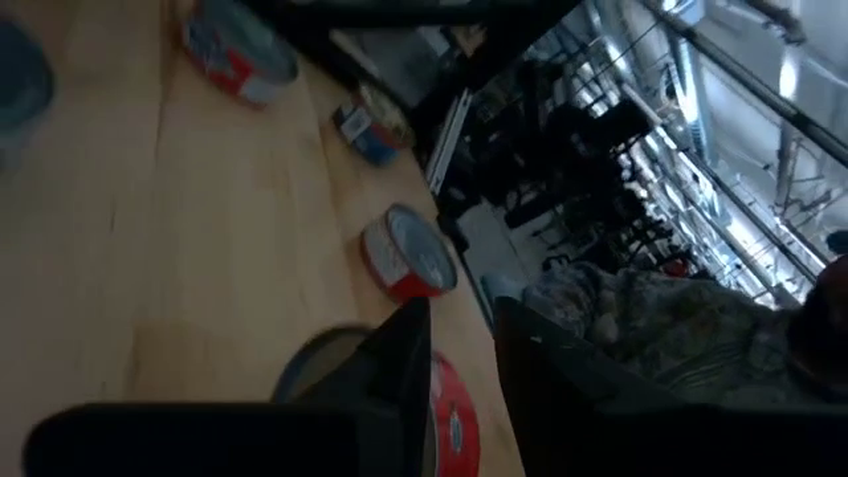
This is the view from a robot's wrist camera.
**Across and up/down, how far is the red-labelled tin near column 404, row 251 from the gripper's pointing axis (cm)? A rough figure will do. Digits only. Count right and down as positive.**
[-3, 6]

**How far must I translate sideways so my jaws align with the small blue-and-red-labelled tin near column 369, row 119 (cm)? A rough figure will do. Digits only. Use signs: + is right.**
-7

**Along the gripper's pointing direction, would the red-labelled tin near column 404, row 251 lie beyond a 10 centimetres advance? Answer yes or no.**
yes

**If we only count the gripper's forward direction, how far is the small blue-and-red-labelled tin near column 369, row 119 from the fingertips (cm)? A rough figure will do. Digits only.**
34

